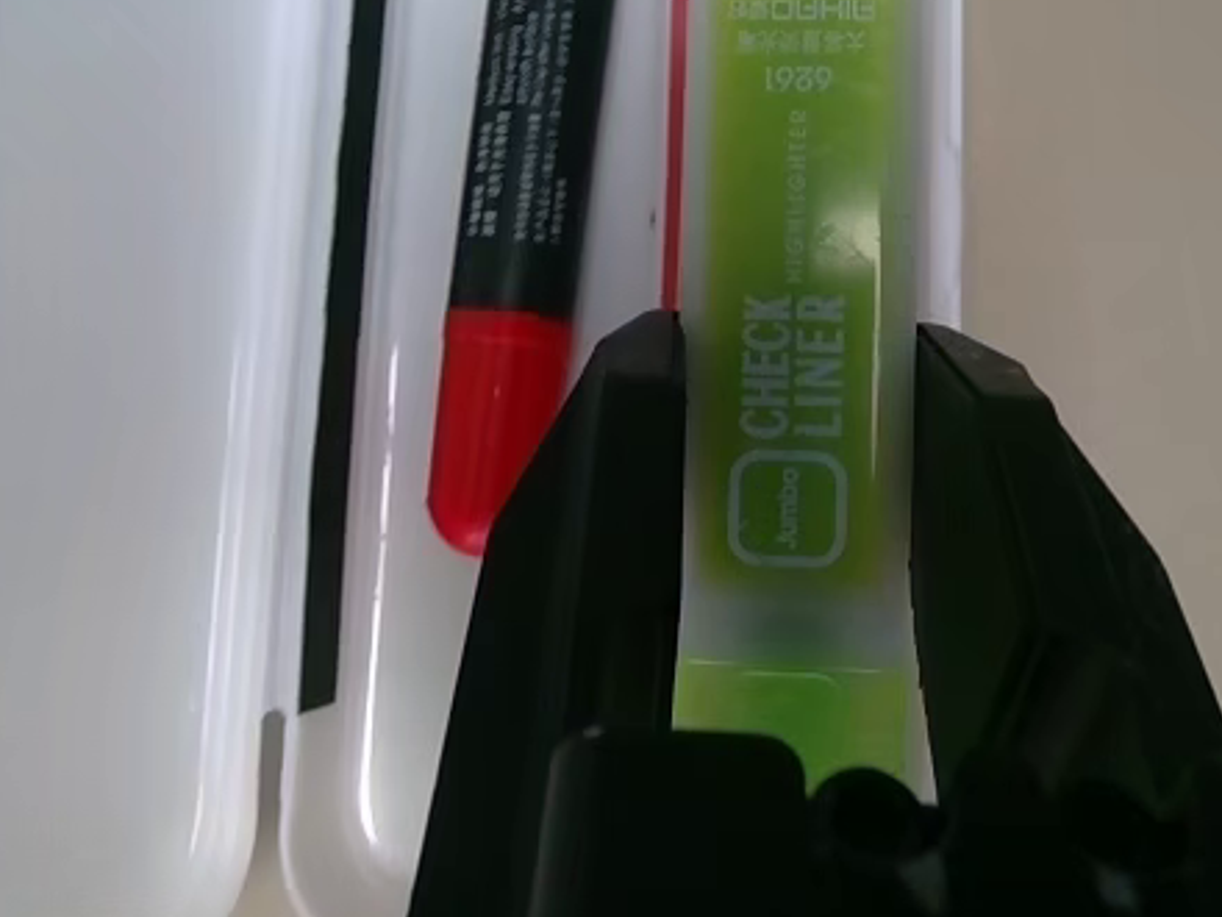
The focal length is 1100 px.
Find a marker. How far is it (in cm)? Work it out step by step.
Position in the image: (545, 31)
Endpoints: (475, 110), (596, 126)
Apparent size = sqrt((596 - 475)^2 + (126 - 110)^2) = 122 px
Physical size ≈ 1.6 cm
Depth = focal length * physical size / apparent size = 1100 * 1.6 / 122 = 14.4 cm
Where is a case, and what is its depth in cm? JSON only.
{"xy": [109, 548], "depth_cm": 13.1}
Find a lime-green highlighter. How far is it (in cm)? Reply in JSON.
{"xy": [806, 12], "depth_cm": 11.5}
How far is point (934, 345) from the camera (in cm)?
11.4
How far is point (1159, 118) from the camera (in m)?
0.150
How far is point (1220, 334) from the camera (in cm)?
14.5
